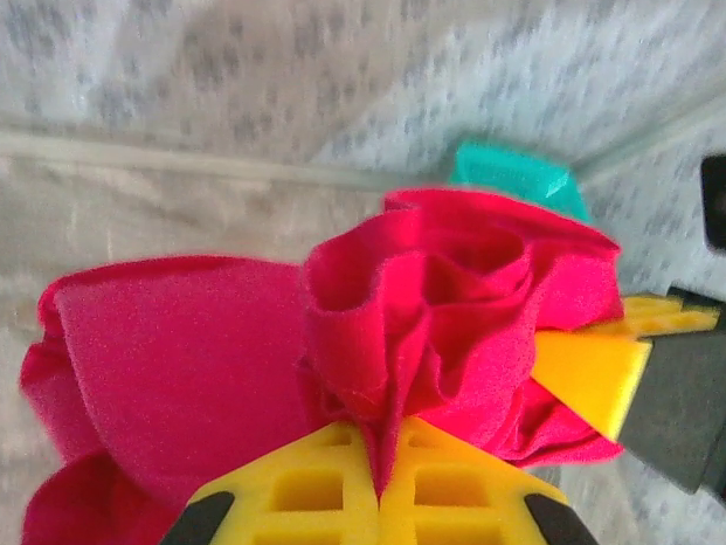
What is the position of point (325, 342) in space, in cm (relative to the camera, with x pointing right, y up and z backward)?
(-0.6, -1.1, -7.2)

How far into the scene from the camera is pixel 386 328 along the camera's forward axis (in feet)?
0.253

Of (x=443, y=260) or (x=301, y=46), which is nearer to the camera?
(x=443, y=260)

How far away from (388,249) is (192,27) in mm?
312

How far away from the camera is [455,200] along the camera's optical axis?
106 mm

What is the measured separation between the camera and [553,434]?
0.157 metres

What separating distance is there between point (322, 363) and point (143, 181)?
1.280 feet

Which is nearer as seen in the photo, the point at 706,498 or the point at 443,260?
the point at 443,260

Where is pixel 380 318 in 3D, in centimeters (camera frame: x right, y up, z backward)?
(0.3, -0.7, -7.2)

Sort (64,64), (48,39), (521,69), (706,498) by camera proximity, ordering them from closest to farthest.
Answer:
1. (48,39)
2. (64,64)
3. (521,69)
4. (706,498)

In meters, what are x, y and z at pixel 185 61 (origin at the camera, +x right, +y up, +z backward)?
(-0.135, 0.160, -0.348)

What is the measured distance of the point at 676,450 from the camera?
14.7 centimetres

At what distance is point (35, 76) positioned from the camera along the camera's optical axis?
1.077ft

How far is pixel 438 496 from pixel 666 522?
80.9 cm

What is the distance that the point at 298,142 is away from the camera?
0.491m

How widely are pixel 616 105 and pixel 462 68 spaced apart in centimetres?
27.6

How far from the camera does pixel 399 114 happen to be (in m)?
0.485

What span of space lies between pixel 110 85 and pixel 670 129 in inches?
27.29

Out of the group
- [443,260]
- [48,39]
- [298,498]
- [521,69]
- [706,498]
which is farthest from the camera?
[706,498]

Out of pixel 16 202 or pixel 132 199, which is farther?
pixel 132 199

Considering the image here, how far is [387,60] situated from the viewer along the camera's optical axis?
0.401m

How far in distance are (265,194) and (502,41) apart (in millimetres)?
268

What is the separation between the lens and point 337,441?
0.262 ft
